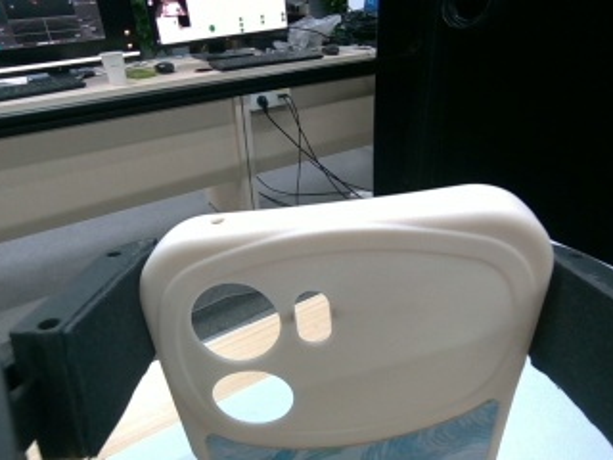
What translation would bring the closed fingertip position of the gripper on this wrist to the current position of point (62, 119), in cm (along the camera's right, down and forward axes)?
(-53.2, -24.4, 76.7)

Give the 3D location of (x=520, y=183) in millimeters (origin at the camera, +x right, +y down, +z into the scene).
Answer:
(614, -135, 1197)

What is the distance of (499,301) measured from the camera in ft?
0.27

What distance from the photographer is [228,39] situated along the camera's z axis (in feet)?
5.87

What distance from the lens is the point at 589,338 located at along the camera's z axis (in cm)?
7.7

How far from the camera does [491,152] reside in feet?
4.09

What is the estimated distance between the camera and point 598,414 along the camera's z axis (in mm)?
75

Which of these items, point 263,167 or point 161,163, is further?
point 263,167

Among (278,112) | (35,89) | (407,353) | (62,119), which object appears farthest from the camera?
(278,112)

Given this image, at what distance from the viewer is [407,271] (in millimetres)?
79

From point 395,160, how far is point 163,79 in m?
0.85

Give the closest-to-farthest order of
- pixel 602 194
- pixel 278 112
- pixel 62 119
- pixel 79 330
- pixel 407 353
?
pixel 79 330 → pixel 407 353 → pixel 62 119 → pixel 602 194 → pixel 278 112

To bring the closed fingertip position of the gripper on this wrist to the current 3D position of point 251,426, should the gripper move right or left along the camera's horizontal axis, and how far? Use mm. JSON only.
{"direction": "left", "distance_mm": 21}

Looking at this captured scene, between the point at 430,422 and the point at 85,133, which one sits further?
the point at 85,133

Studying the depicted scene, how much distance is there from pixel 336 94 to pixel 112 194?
96.7 centimetres

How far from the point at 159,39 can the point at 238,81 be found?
0.82m

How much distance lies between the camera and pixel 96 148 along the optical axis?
1.38m

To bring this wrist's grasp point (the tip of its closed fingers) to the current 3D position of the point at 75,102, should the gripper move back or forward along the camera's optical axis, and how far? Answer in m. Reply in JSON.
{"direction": "forward", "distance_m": 0.780}

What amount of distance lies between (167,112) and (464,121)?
990 millimetres

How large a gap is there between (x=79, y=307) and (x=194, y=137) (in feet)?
5.11

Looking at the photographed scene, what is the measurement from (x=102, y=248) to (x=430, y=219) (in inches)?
81.89

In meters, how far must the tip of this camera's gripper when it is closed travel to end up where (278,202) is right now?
2.04

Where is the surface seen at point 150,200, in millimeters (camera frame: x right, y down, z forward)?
(-588, -112, 1558)

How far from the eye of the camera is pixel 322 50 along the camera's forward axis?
173.9cm

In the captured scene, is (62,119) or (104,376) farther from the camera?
(62,119)

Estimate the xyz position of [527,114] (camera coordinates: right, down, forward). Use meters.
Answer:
(0.589, -0.309, 1.107)

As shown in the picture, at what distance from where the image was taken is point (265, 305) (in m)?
1.53
